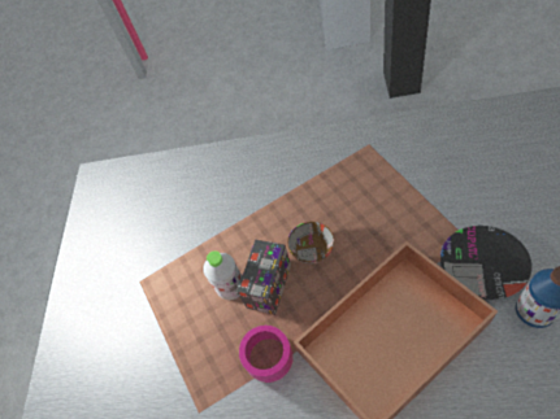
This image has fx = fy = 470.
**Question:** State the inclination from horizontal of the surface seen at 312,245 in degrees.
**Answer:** 0

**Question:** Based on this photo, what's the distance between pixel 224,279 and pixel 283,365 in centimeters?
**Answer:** 20.3

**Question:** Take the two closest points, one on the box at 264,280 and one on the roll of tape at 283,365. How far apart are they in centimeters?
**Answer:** 4.0

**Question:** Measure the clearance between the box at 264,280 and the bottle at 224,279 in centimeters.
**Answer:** 1.8

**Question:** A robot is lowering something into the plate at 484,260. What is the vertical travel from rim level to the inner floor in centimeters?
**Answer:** 1.1

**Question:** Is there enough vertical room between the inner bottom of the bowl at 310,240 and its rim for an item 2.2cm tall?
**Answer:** Yep.

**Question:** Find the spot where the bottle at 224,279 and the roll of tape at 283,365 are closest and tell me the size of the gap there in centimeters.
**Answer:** 10.1

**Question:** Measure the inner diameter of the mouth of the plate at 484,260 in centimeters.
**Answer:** 16.3

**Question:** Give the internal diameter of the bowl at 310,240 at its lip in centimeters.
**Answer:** 9.6

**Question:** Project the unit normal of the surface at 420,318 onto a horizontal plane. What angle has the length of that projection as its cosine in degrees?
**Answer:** 90

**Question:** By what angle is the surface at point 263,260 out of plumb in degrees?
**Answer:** 90

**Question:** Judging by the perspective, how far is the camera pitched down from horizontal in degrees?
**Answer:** 55

